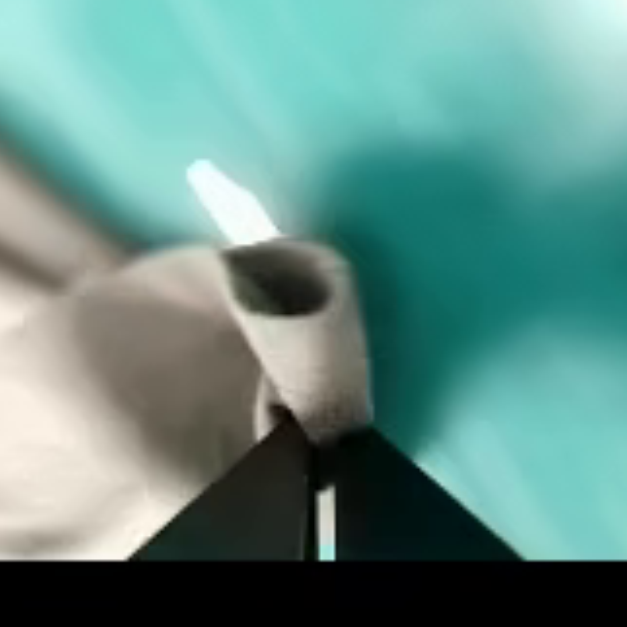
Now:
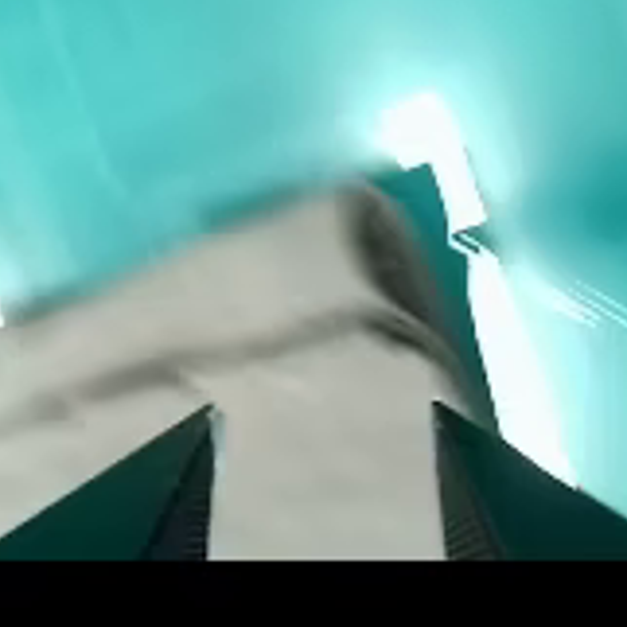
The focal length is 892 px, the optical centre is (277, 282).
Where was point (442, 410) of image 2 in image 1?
on the gripper
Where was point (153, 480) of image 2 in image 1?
on the gripper
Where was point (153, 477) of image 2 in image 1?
on the gripper
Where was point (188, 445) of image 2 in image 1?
on the gripper
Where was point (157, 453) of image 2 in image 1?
on the gripper
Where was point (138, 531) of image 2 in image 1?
on the gripper
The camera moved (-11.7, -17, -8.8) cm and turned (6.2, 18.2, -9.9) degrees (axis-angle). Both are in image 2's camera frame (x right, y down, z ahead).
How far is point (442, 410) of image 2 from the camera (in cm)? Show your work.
In image 1: it moves with the camera, so can't triangulate
Depth by eye ≈ 15.5 cm
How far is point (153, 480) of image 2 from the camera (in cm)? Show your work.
In image 1: it moves with the camera, so can't triangulate
Depth by eye ≈ 12.8 cm
